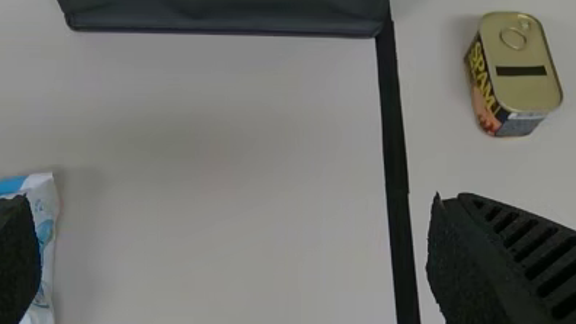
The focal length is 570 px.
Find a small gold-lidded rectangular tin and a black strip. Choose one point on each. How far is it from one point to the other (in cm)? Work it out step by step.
Small gold-lidded rectangular tin: at (511, 67), depth: about 46.6 cm
Black strip: at (387, 74), depth: about 51.4 cm
Gap in the image plane: about 9.2 cm
Depth gap = 51.4 - 46.6 = 4.8 cm
Distance = sqrt(gap in the image plane^2 + depth gap^2) = sqrt(9.2^2 + 4.8^2) = 10.4 cm
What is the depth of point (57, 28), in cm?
52.8
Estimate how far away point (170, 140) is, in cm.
48.2
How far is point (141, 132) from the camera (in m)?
0.485
